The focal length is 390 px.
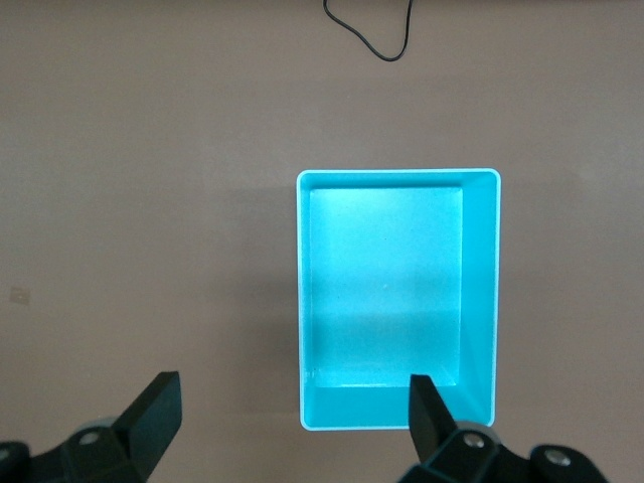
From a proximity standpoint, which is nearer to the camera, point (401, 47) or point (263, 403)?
point (401, 47)

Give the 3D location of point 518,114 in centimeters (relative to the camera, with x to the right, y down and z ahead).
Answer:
(27.5, -18.3, 54.8)

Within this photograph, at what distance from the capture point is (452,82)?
1.794ft

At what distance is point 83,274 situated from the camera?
571mm

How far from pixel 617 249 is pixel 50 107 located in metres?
0.844

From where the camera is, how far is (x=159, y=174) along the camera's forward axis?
22.06 inches

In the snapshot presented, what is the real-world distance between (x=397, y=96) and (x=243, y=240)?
0.992ft

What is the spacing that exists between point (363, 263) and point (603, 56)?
44.4 cm

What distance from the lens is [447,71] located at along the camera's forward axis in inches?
21.49

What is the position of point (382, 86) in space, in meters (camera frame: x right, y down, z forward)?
(0.082, -0.222, 0.548)

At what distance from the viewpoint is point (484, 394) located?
492mm

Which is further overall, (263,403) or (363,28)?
(263,403)

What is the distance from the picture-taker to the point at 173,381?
0.473 ft

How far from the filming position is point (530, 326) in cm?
56.7

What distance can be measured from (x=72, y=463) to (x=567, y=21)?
0.701 m

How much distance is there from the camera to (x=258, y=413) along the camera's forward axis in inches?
22.86
